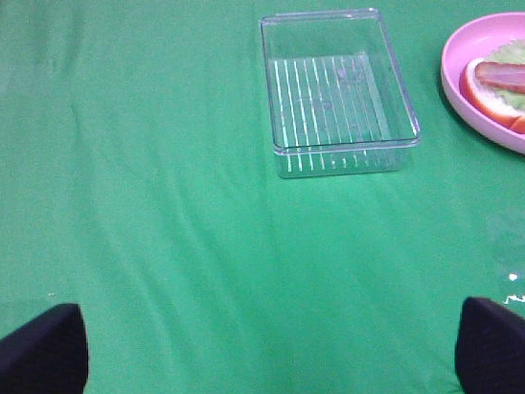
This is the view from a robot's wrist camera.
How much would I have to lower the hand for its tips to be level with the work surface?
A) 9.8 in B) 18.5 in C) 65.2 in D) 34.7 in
A
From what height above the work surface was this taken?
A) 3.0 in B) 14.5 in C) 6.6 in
B
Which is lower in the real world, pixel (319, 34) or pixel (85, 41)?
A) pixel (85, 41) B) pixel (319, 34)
A
